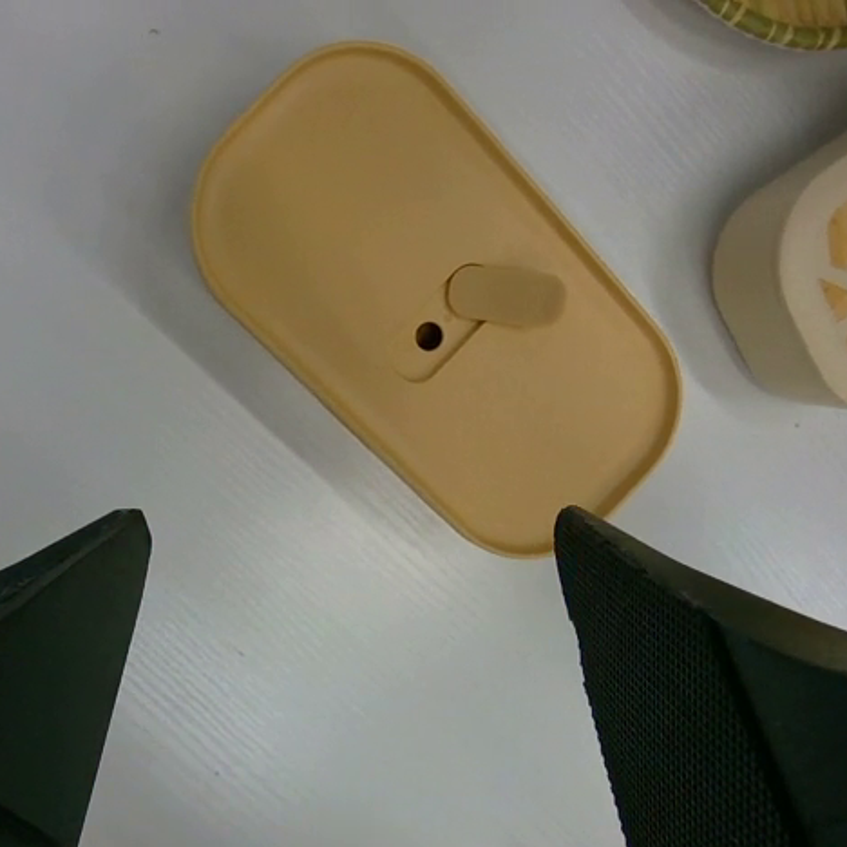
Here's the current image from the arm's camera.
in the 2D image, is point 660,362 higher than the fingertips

Yes.

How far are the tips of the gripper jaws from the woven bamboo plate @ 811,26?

It's 29.4 cm.

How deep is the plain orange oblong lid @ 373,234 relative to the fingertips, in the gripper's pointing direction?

About 12.1 cm.

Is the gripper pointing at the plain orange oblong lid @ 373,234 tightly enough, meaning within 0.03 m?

Yes

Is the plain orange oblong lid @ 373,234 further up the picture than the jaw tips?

Yes.

